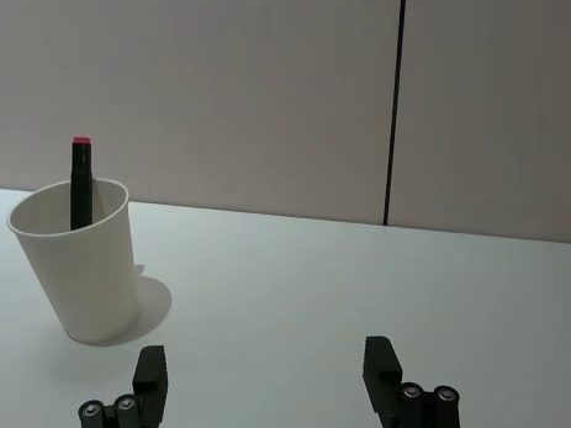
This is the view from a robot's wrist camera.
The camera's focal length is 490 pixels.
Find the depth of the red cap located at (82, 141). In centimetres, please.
38.7

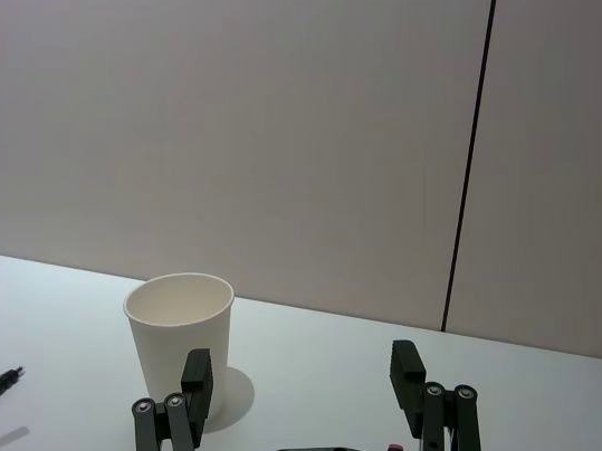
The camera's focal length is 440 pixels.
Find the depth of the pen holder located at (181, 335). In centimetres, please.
32.7

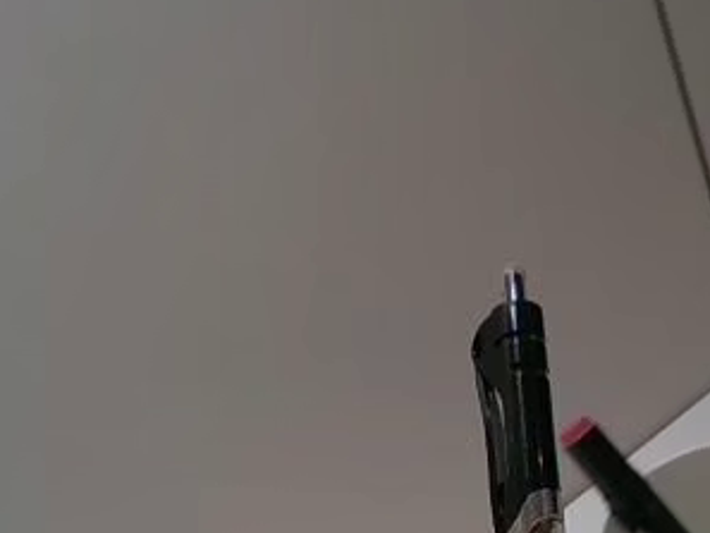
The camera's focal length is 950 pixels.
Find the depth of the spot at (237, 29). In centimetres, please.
42.1

